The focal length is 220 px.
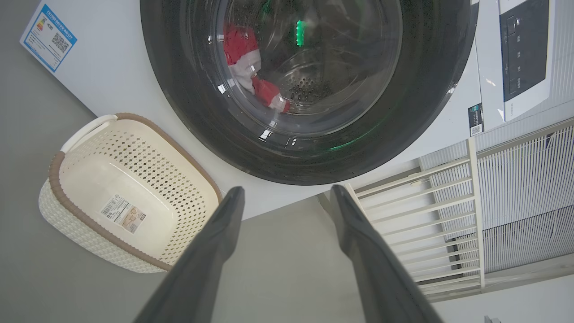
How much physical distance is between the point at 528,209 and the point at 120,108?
2.54m

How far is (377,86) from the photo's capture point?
0.40 meters

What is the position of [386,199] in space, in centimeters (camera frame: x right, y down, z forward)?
(80.1, 21.1, 173.5)

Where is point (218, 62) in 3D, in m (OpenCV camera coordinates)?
(-0.122, -0.201, 0.393)

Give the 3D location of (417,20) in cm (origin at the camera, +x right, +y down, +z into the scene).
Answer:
(19.0, -22.0, 30.2)

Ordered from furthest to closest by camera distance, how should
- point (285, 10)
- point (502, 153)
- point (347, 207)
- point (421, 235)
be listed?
1. point (421, 235)
2. point (502, 153)
3. point (285, 10)
4. point (347, 207)

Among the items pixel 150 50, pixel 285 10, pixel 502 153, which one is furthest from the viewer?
pixel 502 153

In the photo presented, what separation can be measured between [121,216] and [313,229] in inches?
44.58

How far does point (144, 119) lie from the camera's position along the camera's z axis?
0.43 metres

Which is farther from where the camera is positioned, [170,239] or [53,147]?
[170,239]

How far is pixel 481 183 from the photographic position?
154.3 cm

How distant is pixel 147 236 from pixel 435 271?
8.120ft

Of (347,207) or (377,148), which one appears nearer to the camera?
(347,207)

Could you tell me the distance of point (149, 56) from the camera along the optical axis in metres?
0.35

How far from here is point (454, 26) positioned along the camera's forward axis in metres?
0.29

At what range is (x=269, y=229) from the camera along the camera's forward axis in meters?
0.97

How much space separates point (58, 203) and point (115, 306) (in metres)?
0.24

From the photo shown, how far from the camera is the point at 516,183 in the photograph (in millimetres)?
1509

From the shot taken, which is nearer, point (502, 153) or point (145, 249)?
point (145, 249)

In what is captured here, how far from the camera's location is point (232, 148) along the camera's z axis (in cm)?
43.6

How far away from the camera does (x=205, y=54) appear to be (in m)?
0.37

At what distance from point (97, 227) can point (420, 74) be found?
1.744 feet

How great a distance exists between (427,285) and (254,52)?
2567mm
